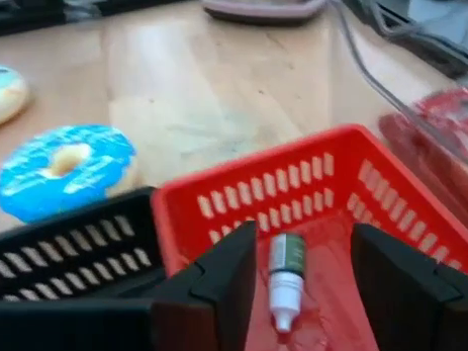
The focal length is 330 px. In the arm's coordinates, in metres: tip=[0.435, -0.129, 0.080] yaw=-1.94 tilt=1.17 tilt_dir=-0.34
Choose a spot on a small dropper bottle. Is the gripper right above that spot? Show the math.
Small dropper bottle: at (286, 266)
Going straight down, the gripper lands at: (301, 324)
Offset right in the image ≈ -0.006 m
Offset up in the image ≈ 0.021 m
Image right, in the arm's axes = (cos(yaw), sin(yaw)) = (cos(-1.94), sin(-1.94)) = (-0.361, -0.933)
Image up, in the arm's axes = (-sin(yaw), cos(yaw)) = (0.933, -0.361)
Move = offset right × image right + offset up × image up = -0.006 × (-0.361, -0.933) + 0.021 × (0.933, -0.361) = (0.022, -0.002) m
Goal = tip + move = (0.435, -0.129) + (0.022, -0.002) = (0.457, -0.131) m
Length of the move = √(0.022² + (-0.002)²) = 0.022 m
Lined up (within 0.02 m)? 0.022 ≥ 0.02, so no
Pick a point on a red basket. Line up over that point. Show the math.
Red basket: at (331, 186)
Going straight down, the gripper lands at: (301, 324)
Offset right in the image ≈ 0.021 m
Offset up in the image ≈ 0.067 m
Image right, in the arm's axes = (cos(yaw), sin(yaw)) = (cos(-1.94), sin(-1.94)) = (-0.361, -0.933)
Image up, in the arm's axes = (-sin(yaw), cos(yaw)) = (0.933, -0.361)
Move = offset right × image right + offset up × image up = 0.021 × (-0.361, -0.933) + 0.067 × (0.933, -0.361) = (0.055, -0.044) m
Goal = tip + move = (0.435, -0.129) + (0.055, -0.044) = (0.490, -0.173) m
Length of the move = √(0.055² + (-0.044)²) = 0.070 m
Lined up already (within 0.02 m)? 0.070 ≥ 0.02, so no
